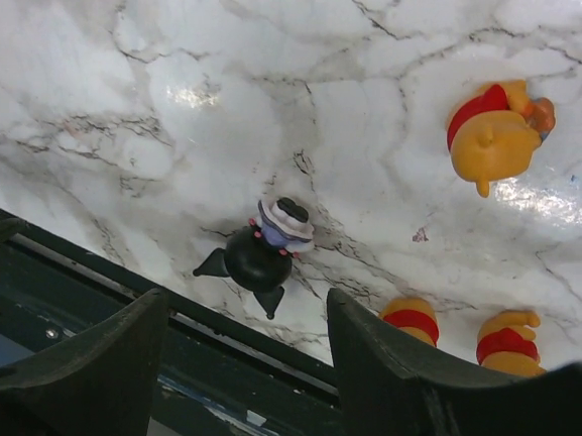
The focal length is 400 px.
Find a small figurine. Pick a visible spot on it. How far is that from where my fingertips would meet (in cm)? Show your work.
Where the fingertips would meet: pixel (245, 296), depth ≈ 14.9 cm
Small figurine: pixel (497, 128), depth ≈ 12.5 cm
Forward = object depth − fingertip depth = 12.5 − 14.9 = -2.4 cm
Right of the fingertips ≈ 8.1 cm
Down from the fingertips ≈ -5.6 cm
Distance = √(forward² + right² + down²) = √((-2.4)² + 8.1² + (-5.6)²) = 10.1 cm
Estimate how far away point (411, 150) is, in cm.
17.9
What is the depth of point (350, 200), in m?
0.20
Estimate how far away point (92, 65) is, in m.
0.22
